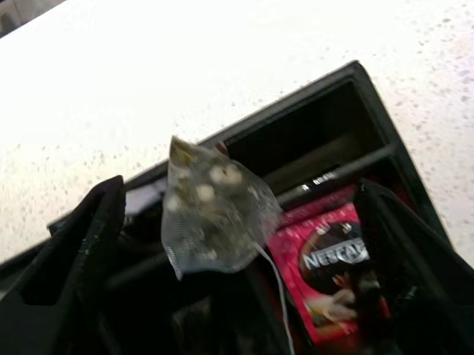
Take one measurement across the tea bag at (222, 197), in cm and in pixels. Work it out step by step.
Actual size ≈ 4.6 cm
Endpoints: (213, 271), (228, 157)
Size in pixels = √((228 - 213)² + (271 - 157)²) = 115 px
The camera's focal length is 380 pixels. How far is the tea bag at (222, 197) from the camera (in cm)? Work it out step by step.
Depth = focal length · actual size / size in pixels = 380 · 4.6 / 115 = 15.2 cm
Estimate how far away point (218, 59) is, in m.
0.28
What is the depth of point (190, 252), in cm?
14.6
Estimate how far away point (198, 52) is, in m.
0.28
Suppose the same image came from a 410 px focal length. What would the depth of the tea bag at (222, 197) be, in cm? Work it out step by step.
Depth = focal length · actual size / size in pixels = 410 · 4.6 / 115 = 16.4 cm
